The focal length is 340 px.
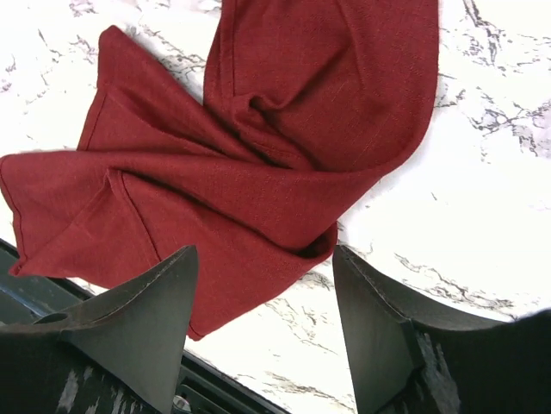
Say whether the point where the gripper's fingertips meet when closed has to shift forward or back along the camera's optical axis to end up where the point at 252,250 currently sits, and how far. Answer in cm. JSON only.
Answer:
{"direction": "forward", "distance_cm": 9.3}

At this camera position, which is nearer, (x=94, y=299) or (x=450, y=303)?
(x=94, y=299)

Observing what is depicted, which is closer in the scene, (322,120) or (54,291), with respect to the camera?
(322,120)

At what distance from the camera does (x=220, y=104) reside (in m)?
0.231

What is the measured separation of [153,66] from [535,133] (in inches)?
9.54

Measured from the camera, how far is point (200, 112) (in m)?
0.228

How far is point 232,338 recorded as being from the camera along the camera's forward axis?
0.322 meters

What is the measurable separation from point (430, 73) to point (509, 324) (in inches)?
7.04

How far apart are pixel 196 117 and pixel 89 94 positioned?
11.4 cm

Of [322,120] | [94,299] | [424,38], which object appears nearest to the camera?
[94,299]

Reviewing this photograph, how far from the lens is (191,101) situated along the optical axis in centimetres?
23.1

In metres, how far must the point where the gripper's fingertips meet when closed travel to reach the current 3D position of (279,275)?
0.101

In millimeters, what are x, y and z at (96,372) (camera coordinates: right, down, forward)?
(-36, 33, 67)

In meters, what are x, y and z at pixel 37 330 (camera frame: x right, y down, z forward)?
(-0.042, 0.022, 0.059)

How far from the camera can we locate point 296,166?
215 millimetres

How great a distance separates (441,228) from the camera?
0.728 feet

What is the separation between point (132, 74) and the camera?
247mm

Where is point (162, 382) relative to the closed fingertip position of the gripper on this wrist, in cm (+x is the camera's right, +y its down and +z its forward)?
(-2.9, 3.4, -4.6)

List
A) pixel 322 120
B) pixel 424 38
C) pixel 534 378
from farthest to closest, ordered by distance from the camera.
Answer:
pixel 322 120 → pixel 424 38 → pixel 534 378

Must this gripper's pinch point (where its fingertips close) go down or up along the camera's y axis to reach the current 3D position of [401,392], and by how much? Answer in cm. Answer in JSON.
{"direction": "down", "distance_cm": 1.8}

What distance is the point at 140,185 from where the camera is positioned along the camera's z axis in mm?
254

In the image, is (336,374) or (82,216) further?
(82,216)

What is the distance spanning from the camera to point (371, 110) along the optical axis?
205mm

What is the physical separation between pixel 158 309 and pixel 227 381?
0.290 m

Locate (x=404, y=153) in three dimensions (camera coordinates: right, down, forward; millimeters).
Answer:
(70, -31, 186)

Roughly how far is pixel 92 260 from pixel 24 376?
1.069 ft

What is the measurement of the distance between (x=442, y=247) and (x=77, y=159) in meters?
0.297
